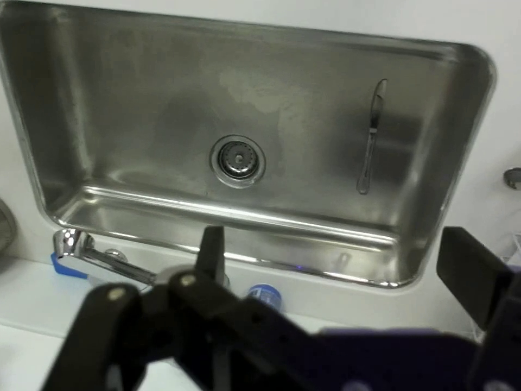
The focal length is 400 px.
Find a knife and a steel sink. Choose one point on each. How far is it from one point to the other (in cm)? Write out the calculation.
Knife: pixel (372, 136), depth ≈ 69.9 cm
Steel sink: pixel (165, 102), depth ≈ 75.2 cm
Difference across the image ≈ 38.1 cm
Depth difference = 75.2 − 69.9 = 5.3 cm
Straight-line distance = √(difference across the image² + depth difference²) = √(38.1² + 5.3²) = 38.5 cm
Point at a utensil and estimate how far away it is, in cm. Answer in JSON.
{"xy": [520, 178], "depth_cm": 54.5}
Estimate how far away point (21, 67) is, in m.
0.674
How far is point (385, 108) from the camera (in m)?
0.672
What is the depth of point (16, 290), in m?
0.791
